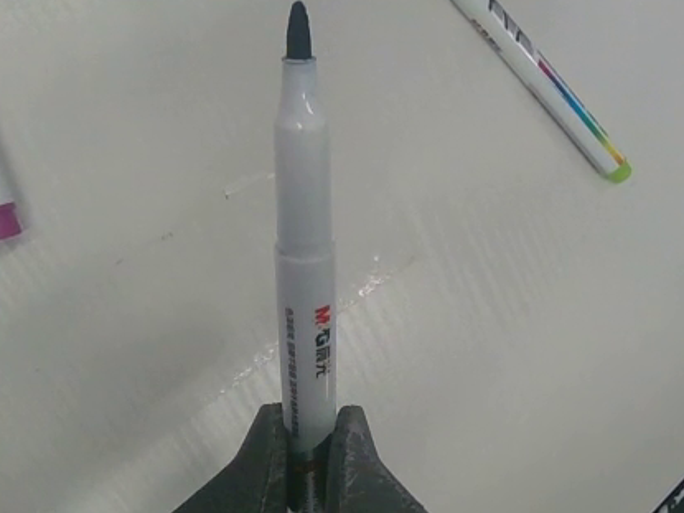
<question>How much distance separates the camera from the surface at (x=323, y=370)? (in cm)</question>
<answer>11.5 cm</answer>
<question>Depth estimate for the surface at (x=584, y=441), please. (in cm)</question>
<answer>25.6 cm</answer>
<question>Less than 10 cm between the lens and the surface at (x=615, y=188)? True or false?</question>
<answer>false</answer>
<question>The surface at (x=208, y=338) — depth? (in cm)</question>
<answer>18.2 cm</answer>
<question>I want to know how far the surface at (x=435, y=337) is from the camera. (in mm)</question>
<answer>219 mm</answer>
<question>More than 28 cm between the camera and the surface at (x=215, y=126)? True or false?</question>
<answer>false</answer>
